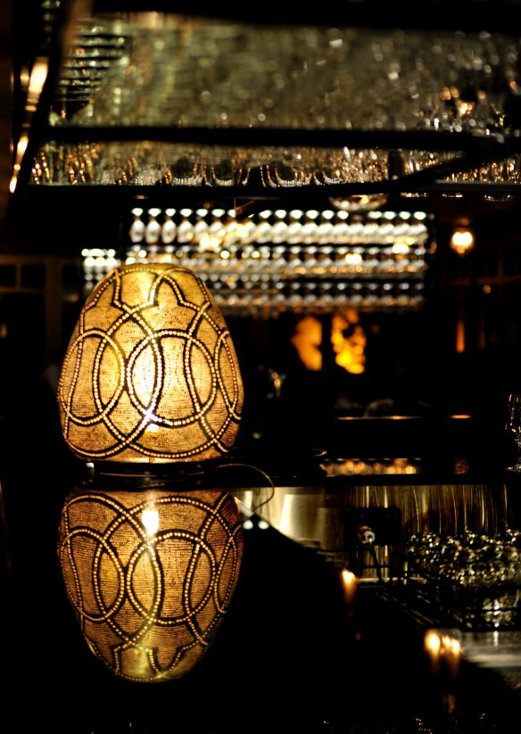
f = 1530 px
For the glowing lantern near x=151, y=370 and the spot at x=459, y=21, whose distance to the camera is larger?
the glowing lantern near x=151, y=370
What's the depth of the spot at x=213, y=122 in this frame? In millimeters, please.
1681 mm
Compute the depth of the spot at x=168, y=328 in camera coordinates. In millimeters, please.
2218 mm
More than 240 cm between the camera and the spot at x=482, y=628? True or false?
false
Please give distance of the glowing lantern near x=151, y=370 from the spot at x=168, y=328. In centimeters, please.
7.1 cm
